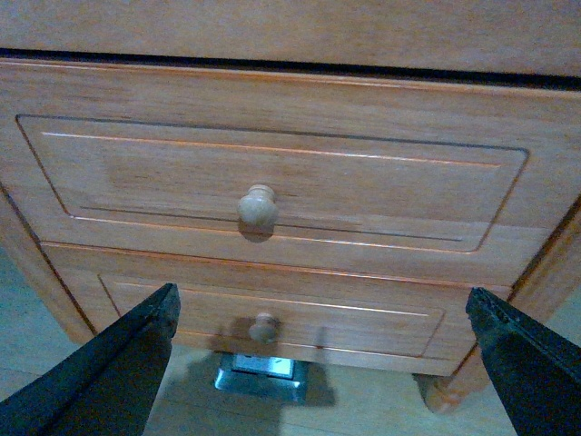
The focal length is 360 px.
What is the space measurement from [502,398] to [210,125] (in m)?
0.177

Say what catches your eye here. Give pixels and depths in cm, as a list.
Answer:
- small knob (264, 325): 30.8 cm
- recessed panel (381, 182): 21.2 cm
- round knob (259, 207): 21.1 cm

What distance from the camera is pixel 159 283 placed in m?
0.306

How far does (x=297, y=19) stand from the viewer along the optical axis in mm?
164

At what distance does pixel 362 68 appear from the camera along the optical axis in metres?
0.178

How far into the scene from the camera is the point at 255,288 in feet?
0.964

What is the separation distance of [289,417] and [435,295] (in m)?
0.270

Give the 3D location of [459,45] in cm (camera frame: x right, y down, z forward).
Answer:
(7.8, -8.1, 16.4)

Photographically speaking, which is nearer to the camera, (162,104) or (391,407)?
(162,104)

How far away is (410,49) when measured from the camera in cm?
16.7

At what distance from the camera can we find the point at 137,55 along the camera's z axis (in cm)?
18.7

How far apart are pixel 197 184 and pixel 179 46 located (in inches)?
3.19

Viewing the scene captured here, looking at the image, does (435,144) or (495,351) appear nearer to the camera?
(495,351)

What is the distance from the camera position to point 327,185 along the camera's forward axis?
21.8cm

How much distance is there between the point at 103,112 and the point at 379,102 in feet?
0.497

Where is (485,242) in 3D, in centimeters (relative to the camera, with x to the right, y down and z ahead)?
(12.7, 1.2, 23.5)

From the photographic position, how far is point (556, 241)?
22.2 cm

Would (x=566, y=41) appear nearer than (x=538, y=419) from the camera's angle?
No
